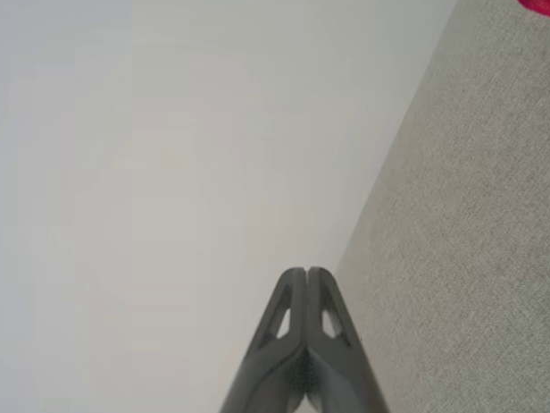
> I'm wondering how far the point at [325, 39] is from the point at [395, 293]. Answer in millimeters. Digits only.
393
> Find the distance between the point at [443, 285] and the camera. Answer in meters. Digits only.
0.247
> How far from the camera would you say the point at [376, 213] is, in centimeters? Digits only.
38.7
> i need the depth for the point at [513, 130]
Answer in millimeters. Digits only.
222
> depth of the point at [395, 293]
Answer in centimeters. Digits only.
30.7
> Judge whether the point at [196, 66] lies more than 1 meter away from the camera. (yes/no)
no
